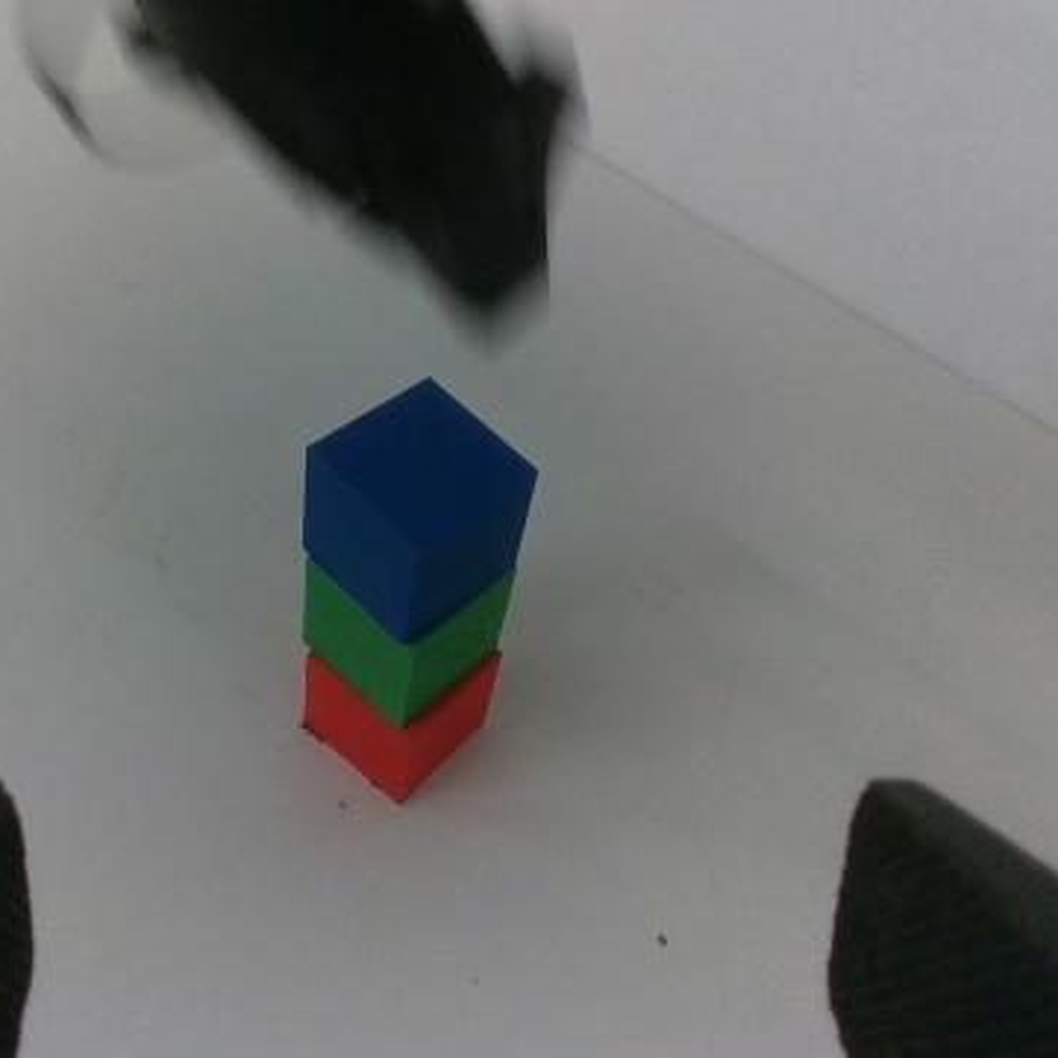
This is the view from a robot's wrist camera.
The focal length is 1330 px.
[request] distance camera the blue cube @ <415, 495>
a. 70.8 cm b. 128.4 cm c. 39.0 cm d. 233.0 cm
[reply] c
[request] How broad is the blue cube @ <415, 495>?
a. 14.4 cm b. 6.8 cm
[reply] b
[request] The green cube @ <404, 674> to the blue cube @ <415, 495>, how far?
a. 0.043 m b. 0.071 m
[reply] b
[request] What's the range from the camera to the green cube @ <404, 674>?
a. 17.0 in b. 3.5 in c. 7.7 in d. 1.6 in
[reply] a
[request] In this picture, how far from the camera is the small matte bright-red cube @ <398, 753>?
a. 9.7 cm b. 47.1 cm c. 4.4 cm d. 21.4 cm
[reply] b
